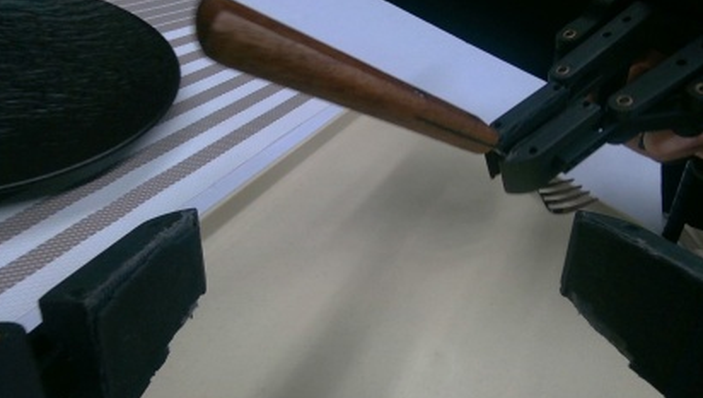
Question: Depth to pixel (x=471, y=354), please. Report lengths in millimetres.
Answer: 189 mm.

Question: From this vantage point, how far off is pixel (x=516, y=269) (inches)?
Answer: 9.3 in.

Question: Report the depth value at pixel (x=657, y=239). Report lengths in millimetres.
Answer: 71 mm.

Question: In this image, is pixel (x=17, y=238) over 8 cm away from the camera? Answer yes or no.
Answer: Yes.

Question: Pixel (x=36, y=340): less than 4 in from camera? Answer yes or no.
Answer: Yes.

